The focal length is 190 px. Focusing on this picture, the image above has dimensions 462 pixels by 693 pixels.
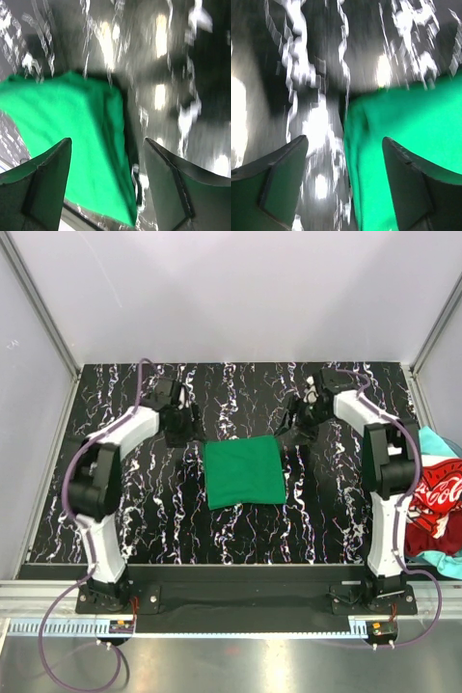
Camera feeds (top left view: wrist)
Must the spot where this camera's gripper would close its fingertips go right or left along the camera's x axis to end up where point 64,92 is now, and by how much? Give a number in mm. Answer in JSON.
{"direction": "left", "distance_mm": 40}

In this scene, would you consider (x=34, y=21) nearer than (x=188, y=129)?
No

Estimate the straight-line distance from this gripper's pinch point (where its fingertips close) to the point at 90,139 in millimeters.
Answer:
40

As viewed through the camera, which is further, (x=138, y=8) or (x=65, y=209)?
(x=65, y=209)

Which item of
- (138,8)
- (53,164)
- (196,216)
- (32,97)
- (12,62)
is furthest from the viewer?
(12,62)

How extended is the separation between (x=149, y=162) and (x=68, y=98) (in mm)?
90

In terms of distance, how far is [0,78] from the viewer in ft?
0.98

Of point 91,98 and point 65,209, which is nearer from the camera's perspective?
point 91,98

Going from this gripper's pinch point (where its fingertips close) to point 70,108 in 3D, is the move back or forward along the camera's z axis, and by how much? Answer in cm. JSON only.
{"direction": "forward", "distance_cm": 2.5}

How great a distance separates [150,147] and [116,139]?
0.06 m

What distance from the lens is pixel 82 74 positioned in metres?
0.18

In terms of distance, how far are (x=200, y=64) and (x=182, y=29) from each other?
25 mm

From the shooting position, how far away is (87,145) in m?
0.19

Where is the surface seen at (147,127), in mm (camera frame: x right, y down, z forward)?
(29, 11, 175)

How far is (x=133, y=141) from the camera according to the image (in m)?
0.20

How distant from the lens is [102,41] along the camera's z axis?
0.496 feet

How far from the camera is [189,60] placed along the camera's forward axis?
123 millimetres

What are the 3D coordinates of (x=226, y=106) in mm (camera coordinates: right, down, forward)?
(73, -6, 125)

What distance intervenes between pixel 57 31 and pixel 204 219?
17.8 cm

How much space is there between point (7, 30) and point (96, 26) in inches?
5.31

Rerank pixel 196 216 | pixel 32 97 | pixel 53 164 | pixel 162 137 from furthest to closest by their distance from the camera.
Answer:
pixel 32 97
pixel 162 137
pixel 53 164
pixel 196 216

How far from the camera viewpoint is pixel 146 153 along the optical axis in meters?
0.14

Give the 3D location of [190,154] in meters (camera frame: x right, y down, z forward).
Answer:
(0.065, 0.033, 0.163)

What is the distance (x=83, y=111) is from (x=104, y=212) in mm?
182

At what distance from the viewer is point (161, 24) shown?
0.394ft

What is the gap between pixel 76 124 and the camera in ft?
0.60

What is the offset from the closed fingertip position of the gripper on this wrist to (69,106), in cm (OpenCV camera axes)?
(-3.6, -2.9, 2.5)
